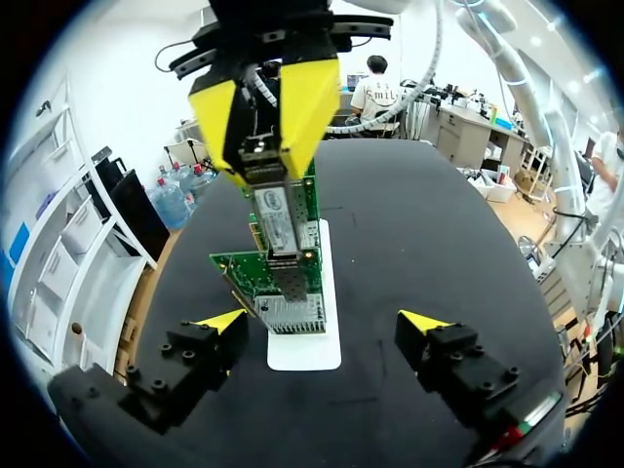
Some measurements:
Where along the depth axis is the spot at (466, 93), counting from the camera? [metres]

1.665 m.

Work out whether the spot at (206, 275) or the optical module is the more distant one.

The spot at (206, 275).

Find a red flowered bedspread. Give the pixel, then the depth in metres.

Not in this picture.

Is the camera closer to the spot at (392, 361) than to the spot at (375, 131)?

Yes.

